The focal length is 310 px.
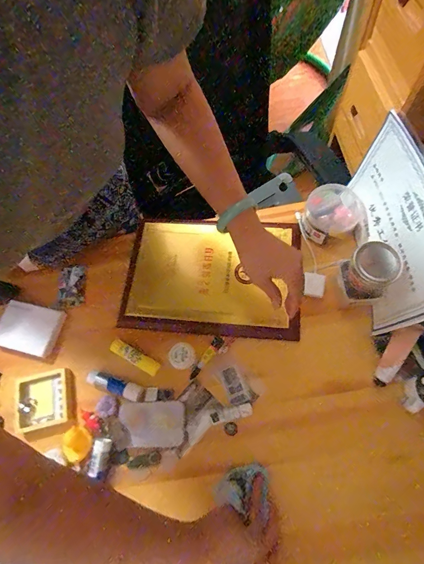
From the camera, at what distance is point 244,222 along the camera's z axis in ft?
1.411

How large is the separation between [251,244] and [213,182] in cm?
10.1

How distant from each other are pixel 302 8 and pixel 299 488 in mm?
1247

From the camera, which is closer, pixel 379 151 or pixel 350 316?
pixel 379 151

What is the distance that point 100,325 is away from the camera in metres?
0.591

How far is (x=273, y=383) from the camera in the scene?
1.756 feet

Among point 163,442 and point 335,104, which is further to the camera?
point 335,104

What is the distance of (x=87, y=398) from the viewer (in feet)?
1.783

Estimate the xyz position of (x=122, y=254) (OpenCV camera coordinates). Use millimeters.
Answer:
(-182, -56, 642)

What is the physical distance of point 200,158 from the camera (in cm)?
42.4

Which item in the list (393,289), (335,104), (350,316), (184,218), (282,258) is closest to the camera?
(282,258)

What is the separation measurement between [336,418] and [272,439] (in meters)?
0.112

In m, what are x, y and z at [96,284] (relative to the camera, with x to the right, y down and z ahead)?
(-0.230, 0.004, 0.628)

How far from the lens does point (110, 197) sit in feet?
1.822

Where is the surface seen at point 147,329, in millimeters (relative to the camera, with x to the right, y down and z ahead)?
(-118, 87, 577)

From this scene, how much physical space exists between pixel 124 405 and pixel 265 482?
250mm

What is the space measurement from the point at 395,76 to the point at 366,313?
39.0 centimetres

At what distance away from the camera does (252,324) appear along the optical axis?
55.6 cm

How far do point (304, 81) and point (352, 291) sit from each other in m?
1.613

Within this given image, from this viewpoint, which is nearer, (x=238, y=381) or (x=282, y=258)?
(x=282, y=258)

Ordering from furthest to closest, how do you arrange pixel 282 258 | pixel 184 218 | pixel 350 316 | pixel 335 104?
pixel 335 104 → pixel 184 218 → pixel 350 316 → pixel 282 258

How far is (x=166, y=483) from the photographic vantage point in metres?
0.492

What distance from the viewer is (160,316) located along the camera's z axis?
1.898ft
